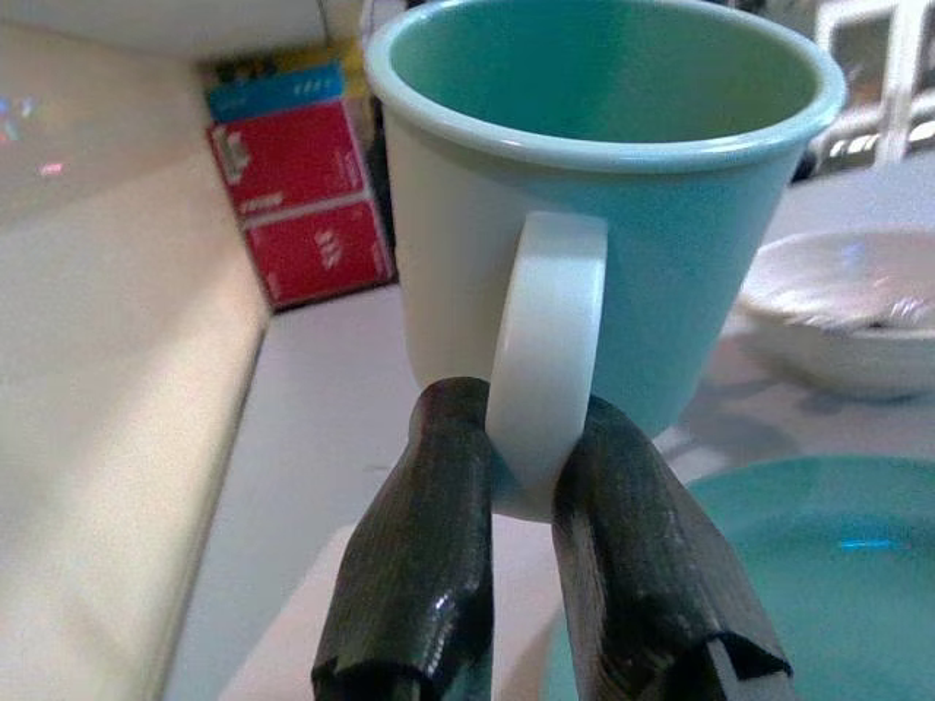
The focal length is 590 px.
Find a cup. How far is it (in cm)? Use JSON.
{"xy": [595, 154], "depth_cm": 7.8}
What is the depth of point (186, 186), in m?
0.512
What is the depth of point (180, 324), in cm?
41.0
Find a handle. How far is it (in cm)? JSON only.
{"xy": [550, 322], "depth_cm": 7.6}
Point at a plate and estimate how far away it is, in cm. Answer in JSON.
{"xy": [833, 533], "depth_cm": 22.9}
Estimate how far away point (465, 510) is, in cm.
6.4
